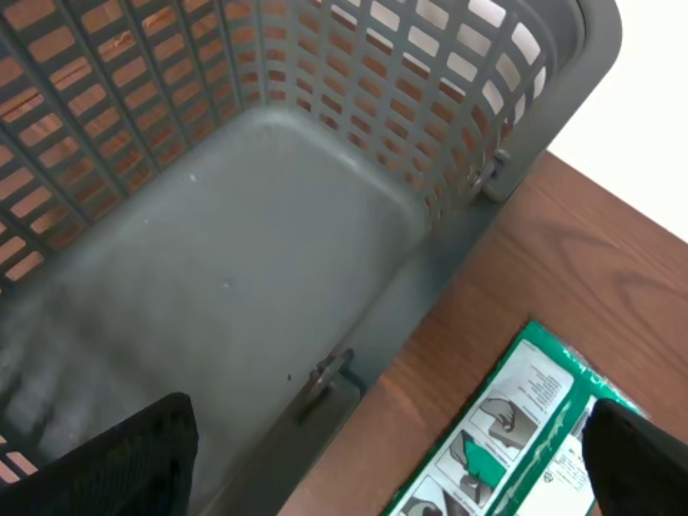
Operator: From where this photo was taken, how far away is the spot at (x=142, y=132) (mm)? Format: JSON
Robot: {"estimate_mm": 408}
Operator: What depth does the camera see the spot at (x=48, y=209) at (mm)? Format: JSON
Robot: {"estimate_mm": 383}
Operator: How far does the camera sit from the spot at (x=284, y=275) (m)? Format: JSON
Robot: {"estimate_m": 0.448}
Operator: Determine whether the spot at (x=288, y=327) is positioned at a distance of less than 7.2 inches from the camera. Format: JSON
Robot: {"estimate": false}
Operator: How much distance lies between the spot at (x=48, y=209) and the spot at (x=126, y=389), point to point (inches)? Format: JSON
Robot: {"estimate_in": 6.1}
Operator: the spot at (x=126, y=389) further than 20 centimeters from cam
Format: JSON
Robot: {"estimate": true}
